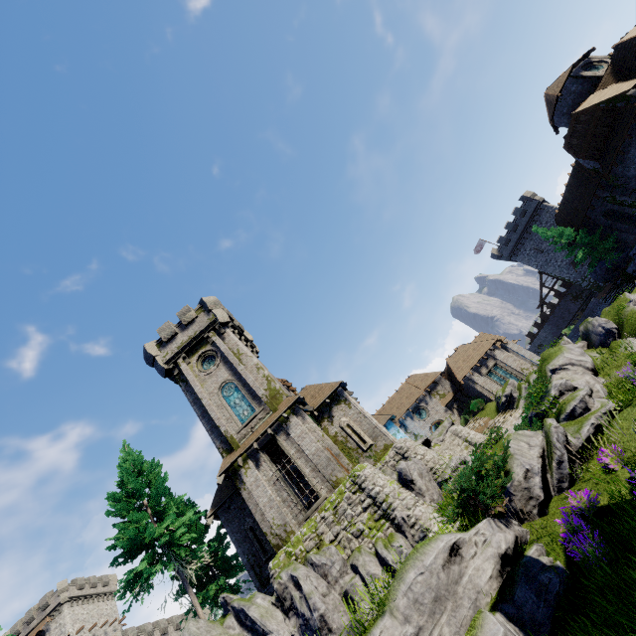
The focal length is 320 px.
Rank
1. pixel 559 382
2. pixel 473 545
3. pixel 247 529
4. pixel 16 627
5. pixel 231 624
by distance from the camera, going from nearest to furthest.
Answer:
pixel 473 545
pixel 559 382
pixel 231 624
pixel 247 529
pixel 16 627

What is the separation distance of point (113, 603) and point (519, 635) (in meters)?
78.7

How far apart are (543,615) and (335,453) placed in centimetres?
1356

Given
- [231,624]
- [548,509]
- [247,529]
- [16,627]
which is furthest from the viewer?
[16,627]

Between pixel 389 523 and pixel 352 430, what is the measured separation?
7314mm

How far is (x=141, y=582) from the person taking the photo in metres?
16.9

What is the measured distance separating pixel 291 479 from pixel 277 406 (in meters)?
8.66

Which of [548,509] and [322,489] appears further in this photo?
[322,489]

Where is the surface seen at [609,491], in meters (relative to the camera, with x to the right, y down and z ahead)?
(7.05, 4.19, 7.68)

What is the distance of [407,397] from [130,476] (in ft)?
102

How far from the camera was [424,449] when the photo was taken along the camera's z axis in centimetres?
1958

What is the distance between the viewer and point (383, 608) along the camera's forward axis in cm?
638

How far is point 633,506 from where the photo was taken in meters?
7.06

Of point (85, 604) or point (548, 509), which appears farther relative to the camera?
point (85, 604)

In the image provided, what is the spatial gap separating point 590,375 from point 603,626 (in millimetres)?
13410

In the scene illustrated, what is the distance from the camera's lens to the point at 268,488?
18766mm

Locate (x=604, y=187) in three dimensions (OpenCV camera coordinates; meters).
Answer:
(28.15, -12.83, 31.22)

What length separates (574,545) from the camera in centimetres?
652

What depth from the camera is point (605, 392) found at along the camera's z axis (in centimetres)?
1388

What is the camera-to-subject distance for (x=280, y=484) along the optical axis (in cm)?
1886

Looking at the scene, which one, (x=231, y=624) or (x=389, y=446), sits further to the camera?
(x=389, y=446)

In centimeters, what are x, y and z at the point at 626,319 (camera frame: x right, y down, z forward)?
(1789, 9, 1844)

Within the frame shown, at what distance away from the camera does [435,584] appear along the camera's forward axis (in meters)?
6.48
